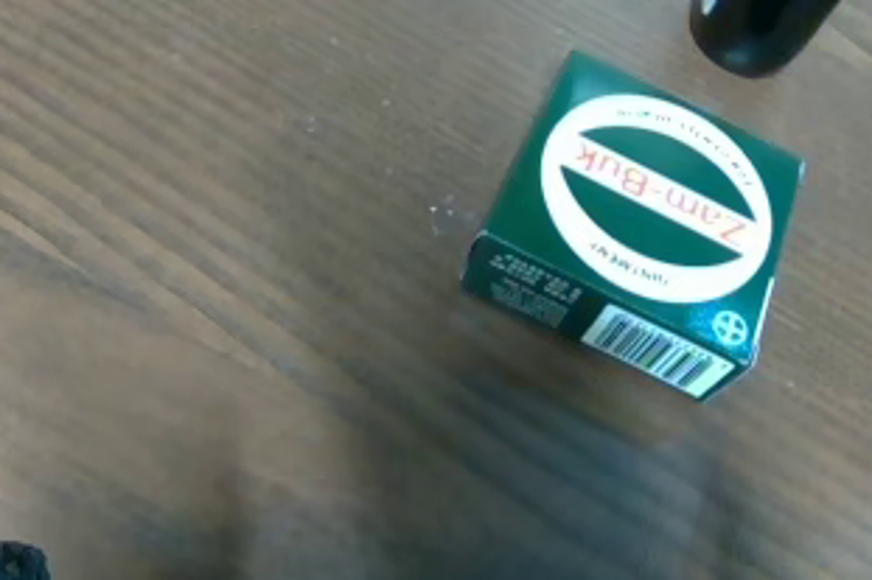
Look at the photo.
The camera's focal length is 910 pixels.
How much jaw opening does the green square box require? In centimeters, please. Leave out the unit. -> 6.3
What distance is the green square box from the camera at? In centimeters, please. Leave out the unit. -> 20.0
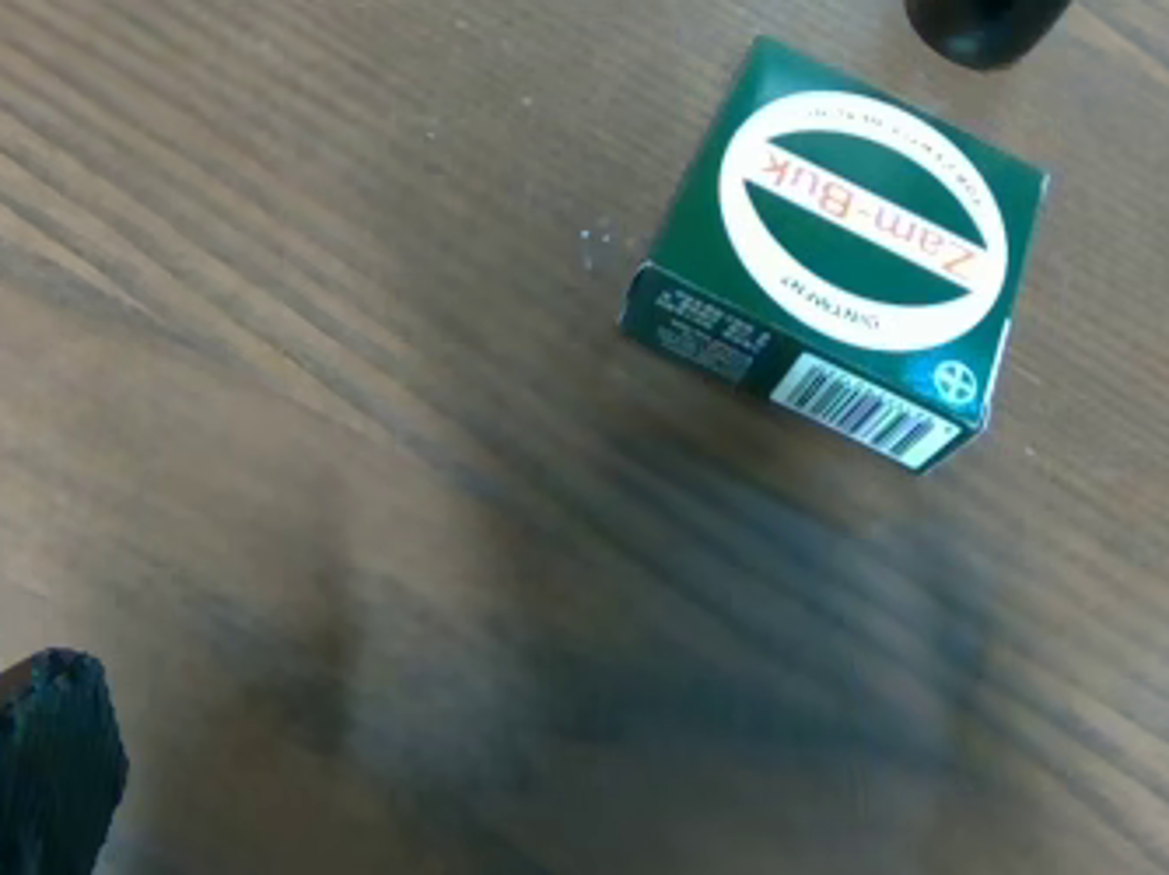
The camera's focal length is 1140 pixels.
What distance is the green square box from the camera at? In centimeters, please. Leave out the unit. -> 20.0
